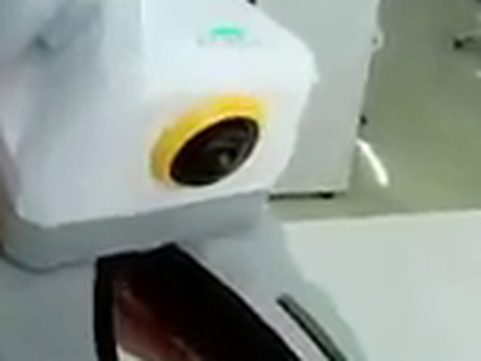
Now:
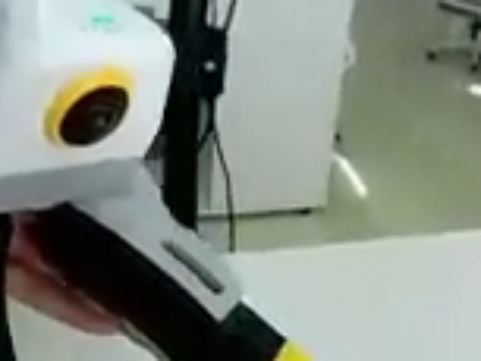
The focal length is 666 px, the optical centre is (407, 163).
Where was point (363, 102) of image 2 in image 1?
[389, 86]
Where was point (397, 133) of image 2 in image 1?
[423, 119]
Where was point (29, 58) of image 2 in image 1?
moved
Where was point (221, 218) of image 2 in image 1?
hidden
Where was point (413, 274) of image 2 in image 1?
[439, 252]
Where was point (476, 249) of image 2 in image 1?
out of view
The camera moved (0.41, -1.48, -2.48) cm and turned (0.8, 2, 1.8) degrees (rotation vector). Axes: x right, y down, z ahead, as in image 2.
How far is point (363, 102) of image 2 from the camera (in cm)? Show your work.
Same point in image 1: (389, 86)
Lens distortion: small
Without the rotation = (389, 86) rotated by (-0.8, -2, -1.8) degrees = (363, 96)
Shift in y = 96 - 102 = -6 px, too small to triangulate
Depth by eye ~ 345.4 cm
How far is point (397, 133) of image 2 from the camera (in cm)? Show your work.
Same point in image 1: (423, 119)
Lens distortion: small
Without the rotation = (423, 119) rotated by (-0.8, -2, -1.8) degrees = (399, 128)
Shift in y = 128 - 133 = -5 px, too small to triangulate
Depth by eye ~ 312.0 cm
